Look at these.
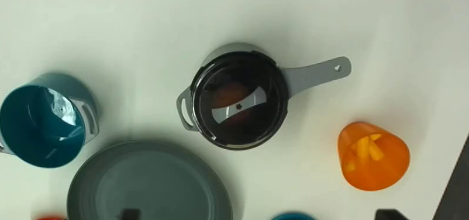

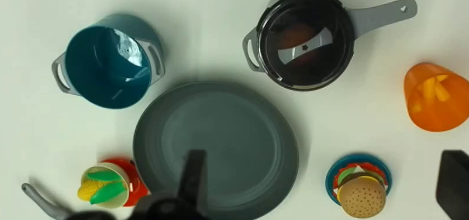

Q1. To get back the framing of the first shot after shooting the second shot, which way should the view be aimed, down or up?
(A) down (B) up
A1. (B) up

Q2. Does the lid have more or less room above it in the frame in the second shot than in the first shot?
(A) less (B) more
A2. (A) less

